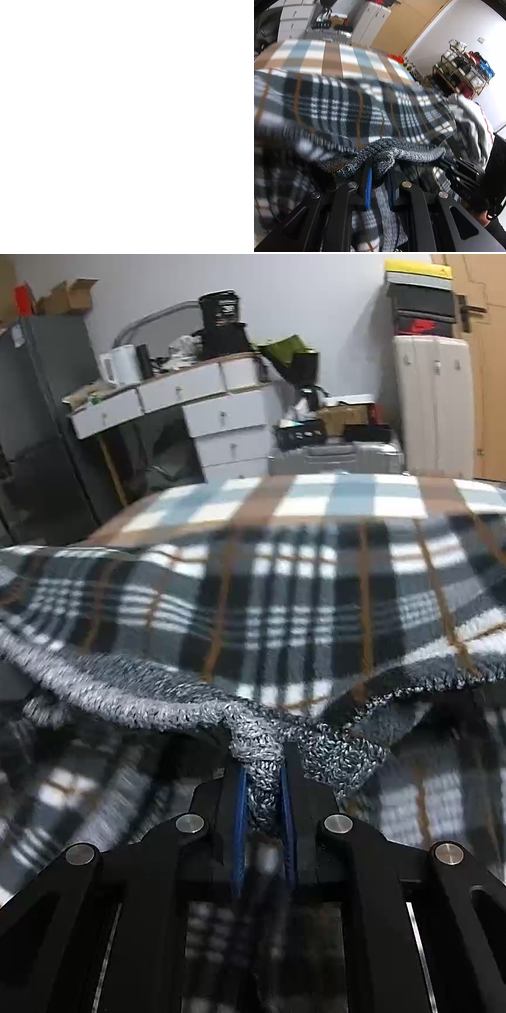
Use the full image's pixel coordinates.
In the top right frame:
### distance from camera to the loaded shelf rack located at (464,72) in inches? Format: JSON
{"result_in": 38.6}

### What's the distance to the surface at (427,47) from the camera position in inches? Format: JSON
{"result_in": 64.7}

### Camera distance of the surface at (403,191) in inches? Format: JSON
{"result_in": 2.7}

